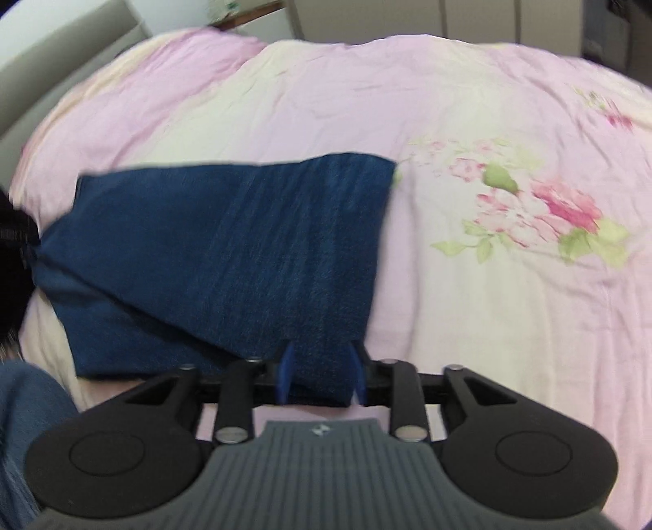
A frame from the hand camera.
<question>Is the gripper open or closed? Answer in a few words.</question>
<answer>Open, at least partly</answer>
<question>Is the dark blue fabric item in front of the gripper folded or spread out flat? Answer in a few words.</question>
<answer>Folded</answer>
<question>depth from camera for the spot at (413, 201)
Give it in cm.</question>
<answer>~25.1 centimeters</answer>
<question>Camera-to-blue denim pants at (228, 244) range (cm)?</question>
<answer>~25.0 centimeters</answer>
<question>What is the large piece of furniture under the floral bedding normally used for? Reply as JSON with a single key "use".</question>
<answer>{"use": "sleeping"}</answer>
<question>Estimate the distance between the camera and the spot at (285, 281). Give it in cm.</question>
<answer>~22.1 centimeters</answer>
